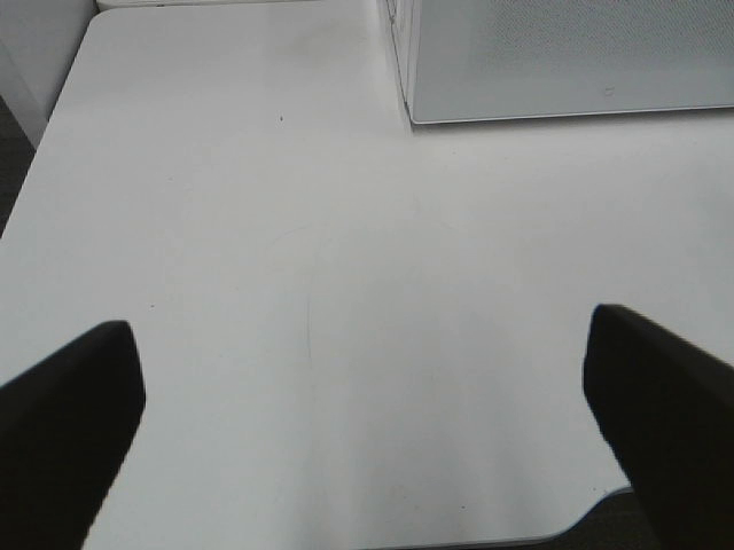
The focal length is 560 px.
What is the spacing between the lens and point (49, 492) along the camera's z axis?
8.9 centimetres

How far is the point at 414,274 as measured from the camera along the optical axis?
1.427 ft

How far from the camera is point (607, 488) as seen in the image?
0.337 metres

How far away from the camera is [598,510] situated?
333 mm

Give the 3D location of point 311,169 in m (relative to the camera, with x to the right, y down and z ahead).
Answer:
(-0.048, -0.073, 0.509)

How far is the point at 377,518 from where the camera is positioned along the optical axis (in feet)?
1.077

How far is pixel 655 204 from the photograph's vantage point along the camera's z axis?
0.475 meters

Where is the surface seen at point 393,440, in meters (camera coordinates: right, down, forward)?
(0.018, 0.120, 0.356)

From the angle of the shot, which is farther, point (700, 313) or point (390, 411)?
point (700, 313)

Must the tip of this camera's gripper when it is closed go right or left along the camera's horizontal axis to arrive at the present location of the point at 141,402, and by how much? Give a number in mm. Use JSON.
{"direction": "left", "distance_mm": 48}

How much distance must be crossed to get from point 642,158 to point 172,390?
17.11 inches

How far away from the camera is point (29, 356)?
0.396m

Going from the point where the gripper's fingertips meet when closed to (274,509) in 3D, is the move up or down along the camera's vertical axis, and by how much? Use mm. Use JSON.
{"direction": "down", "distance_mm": 119}

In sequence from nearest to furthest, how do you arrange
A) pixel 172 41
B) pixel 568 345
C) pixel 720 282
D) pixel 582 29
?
1. pixel 568 345
2. pixel 720 282
3. pixel 582 29
4. pixel 172 41

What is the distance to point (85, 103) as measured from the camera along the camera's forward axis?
57.2 centimetres

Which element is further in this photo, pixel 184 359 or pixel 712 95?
pixel 712 95

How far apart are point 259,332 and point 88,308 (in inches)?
5.11

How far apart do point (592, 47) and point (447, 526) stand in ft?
1.268

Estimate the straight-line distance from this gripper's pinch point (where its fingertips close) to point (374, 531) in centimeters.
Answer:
24.0

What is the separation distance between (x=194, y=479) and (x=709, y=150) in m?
0.501

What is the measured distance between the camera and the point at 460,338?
1.310 feet

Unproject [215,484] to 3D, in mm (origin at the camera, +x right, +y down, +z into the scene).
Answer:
(-90, 140, 341)

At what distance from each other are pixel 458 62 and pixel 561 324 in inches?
9.05

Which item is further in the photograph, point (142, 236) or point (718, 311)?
point (142, 236)

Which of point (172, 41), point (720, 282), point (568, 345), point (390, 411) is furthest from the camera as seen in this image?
point (172, 41)

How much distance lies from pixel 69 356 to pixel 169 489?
10.95 inches

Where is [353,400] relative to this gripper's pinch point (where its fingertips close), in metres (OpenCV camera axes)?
(-0.007, 0.067, 0.251)
